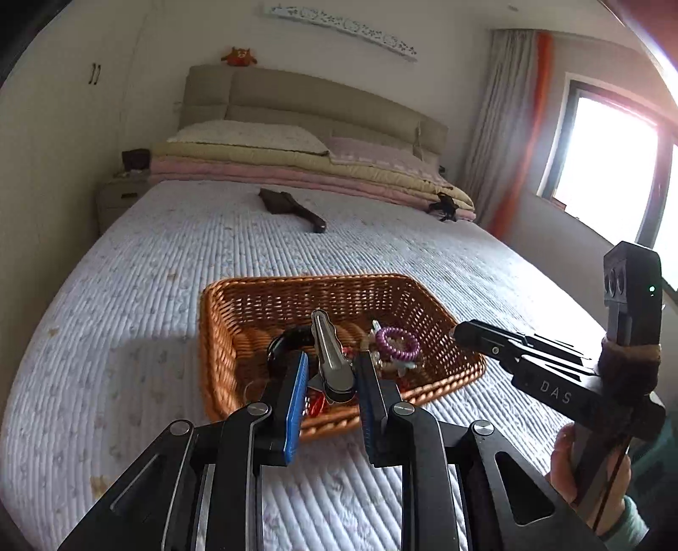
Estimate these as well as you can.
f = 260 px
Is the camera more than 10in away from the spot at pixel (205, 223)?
yes
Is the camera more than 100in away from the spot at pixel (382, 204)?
no
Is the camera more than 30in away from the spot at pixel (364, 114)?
yes
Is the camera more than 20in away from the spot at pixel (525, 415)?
no
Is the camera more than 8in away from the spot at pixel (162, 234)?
yes
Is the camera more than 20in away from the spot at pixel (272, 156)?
yes
